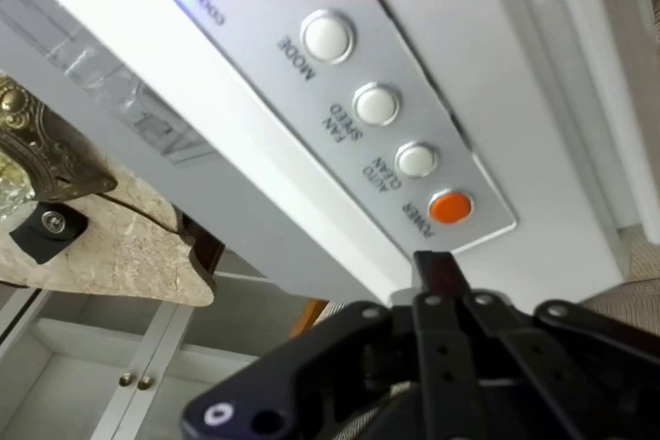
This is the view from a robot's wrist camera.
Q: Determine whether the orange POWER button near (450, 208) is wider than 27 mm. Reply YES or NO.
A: NO
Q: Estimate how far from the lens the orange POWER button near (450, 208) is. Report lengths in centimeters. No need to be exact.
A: approximately 17 cm
